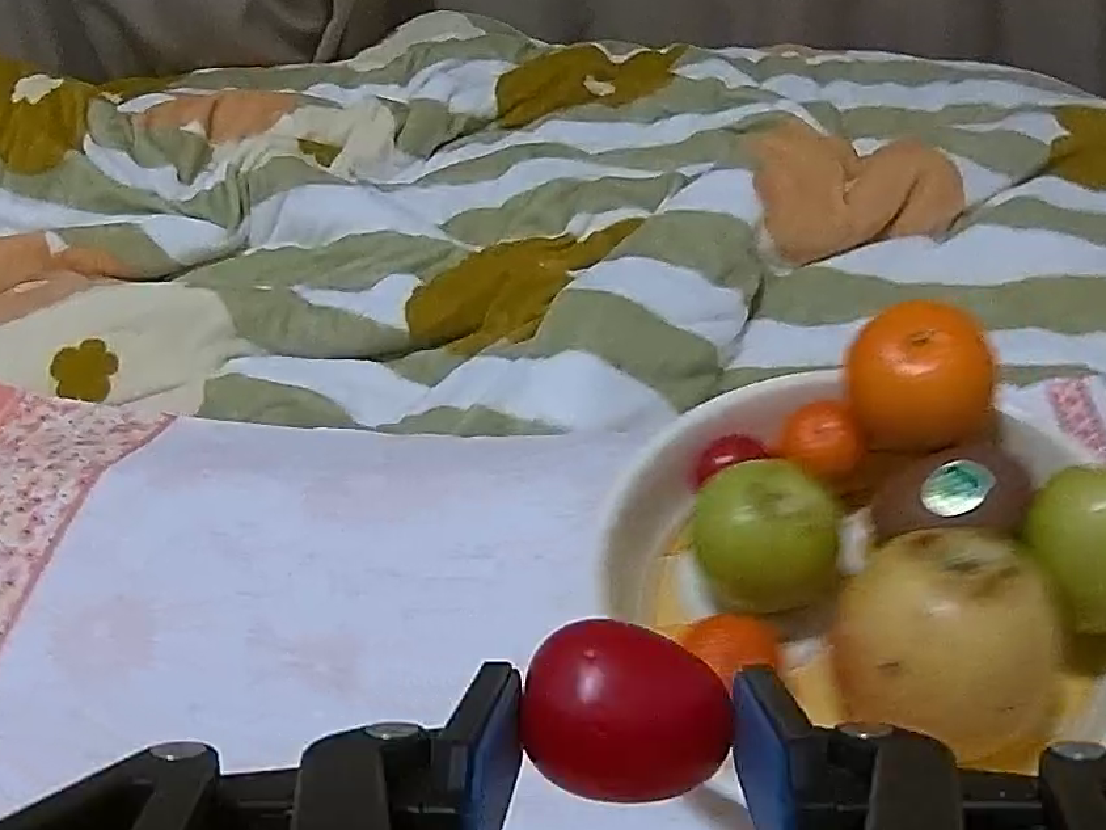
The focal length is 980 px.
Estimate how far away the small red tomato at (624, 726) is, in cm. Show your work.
Real size: about 2.6 cm
Edge pixels: (612, 801), (641, 626)
Size in the image = sqrt((641 - 612)^2 + (801 - 626)^2) = 177 px
Depth = focal length * real size / size in the image = 980 * 2.6 / 177 = 14.4 cm
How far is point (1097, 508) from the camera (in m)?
0.278
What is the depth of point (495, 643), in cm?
34.3
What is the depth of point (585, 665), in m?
0.138
